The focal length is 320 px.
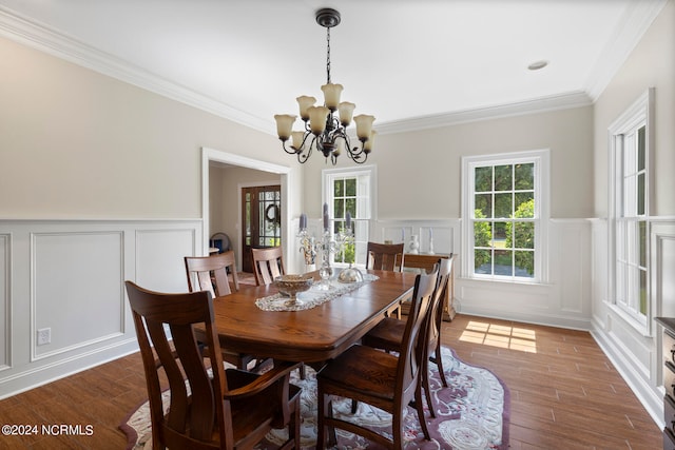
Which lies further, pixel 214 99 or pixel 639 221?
pixel 214 99

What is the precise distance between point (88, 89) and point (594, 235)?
5179mm

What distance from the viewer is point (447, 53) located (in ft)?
9.02

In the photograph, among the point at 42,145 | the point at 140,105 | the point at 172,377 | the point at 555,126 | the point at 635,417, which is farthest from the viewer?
the point at 555,126

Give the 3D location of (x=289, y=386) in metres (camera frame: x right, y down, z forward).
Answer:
(-0.22, 0.75, 1.49)

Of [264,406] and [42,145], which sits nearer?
[264,406]

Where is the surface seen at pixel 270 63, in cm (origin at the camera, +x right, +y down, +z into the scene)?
(-61, -148, 294)

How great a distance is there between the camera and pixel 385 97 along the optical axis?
12.3 ft

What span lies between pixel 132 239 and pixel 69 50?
5.39 ft

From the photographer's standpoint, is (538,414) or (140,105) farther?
(140,105)

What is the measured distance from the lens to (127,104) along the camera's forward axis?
3025 mm

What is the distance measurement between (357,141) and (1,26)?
379 centimetres

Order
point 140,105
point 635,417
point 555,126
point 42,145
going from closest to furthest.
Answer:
1. point 635,417
2. point 42,145
3. point 140,105
4. point 555,126

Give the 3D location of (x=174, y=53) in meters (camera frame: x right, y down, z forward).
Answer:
(-1.40, -1.48, 2.76)

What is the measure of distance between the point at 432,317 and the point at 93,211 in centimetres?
293

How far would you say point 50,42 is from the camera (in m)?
2.50

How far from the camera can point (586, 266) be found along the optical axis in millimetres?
3629

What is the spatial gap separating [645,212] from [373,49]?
2.35 m

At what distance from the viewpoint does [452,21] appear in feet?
7.59

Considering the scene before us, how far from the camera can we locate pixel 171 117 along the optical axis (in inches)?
135

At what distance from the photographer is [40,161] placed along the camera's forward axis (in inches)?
98.4

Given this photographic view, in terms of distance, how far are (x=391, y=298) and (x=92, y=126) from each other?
2904 mm

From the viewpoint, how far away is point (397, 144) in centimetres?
468
